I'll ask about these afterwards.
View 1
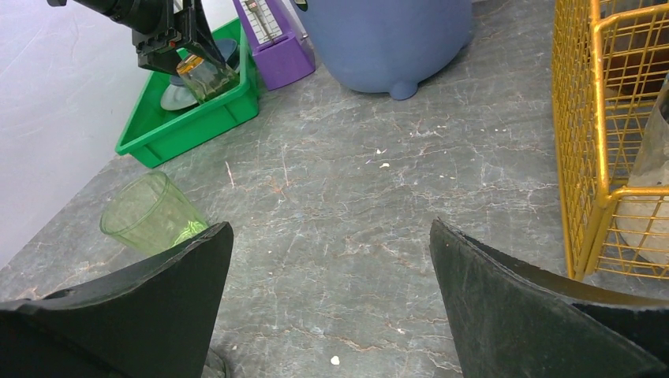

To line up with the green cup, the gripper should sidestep left.
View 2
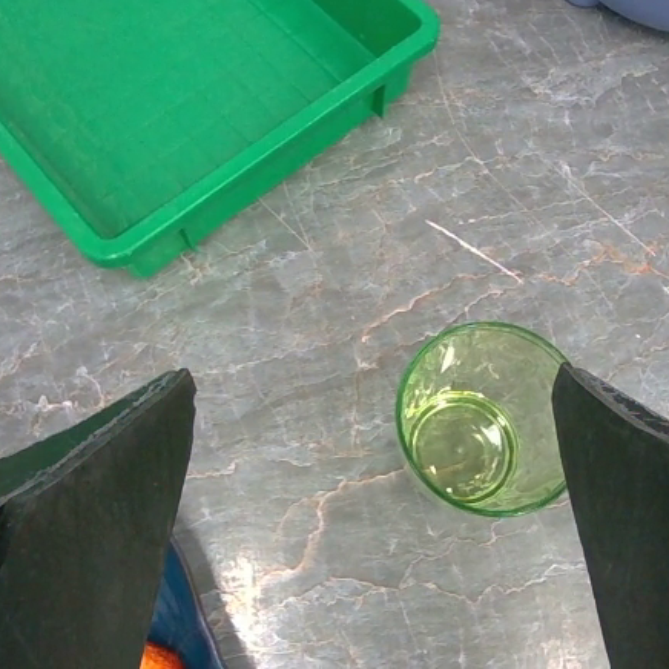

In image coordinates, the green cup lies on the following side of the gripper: right.
